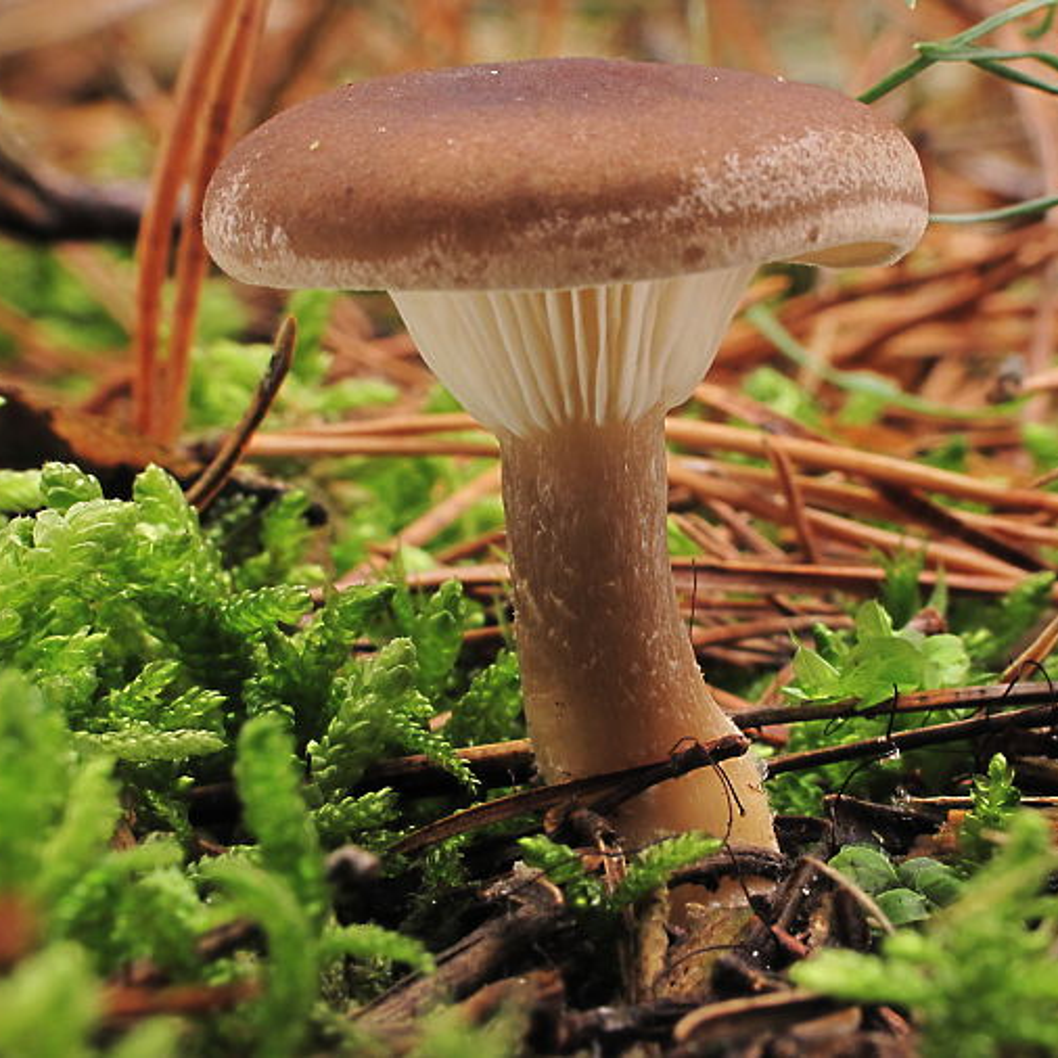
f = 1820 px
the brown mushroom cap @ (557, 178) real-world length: 1.6 inches
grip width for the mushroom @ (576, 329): 1.9 inches
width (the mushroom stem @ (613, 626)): 0.5 inches
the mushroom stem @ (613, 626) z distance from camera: 5.1 inches
